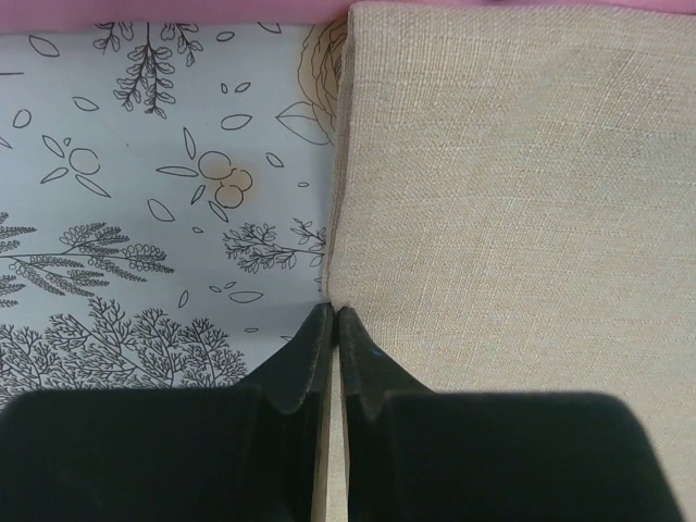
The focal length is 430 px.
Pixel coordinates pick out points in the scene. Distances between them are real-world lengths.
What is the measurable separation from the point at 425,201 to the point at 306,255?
0.137ft

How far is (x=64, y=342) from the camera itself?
0.148 meters

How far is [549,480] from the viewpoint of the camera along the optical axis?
0.095 ft

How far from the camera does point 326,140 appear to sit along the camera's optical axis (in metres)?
0.123

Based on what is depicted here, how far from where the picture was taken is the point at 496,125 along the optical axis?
0.124 metres

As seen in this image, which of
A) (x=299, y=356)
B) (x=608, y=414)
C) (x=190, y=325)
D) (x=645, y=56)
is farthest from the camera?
(x=190, y=325)

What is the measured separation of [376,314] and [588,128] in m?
0.089

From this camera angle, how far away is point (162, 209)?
0.423ft

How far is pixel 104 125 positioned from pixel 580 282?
0.530ft

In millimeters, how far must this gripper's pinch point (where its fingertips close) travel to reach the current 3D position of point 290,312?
16

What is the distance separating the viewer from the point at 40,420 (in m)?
0.032

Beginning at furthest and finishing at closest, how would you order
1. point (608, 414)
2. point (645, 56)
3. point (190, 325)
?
point (190, 325), point (645, 56), point (608, 414)

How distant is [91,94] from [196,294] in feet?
0.216

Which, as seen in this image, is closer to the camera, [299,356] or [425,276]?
[299,356]

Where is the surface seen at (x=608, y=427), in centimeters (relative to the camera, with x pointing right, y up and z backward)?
(2.0, -1.2, -3.1)

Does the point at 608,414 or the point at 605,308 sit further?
the point at 605,308

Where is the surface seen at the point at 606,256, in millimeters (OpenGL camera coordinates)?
(93, 3, -147)

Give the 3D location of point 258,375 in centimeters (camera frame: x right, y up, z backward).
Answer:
(-1.6, -2.2, -8.4)

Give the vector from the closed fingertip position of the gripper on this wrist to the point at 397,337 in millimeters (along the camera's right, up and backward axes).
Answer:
(23, -9, -7)

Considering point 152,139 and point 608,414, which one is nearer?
point 608,414

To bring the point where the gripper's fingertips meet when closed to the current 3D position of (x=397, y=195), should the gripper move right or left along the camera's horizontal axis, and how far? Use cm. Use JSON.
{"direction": "right", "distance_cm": 1.9}

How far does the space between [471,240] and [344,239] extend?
0.139 feet

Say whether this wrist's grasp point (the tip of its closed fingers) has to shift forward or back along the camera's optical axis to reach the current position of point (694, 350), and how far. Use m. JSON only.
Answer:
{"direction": "forward", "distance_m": 0.020}

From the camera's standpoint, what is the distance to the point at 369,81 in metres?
0.114

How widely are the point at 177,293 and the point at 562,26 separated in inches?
5.42

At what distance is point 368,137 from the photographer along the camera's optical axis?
0.400 ft

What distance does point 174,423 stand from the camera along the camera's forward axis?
0.031 m
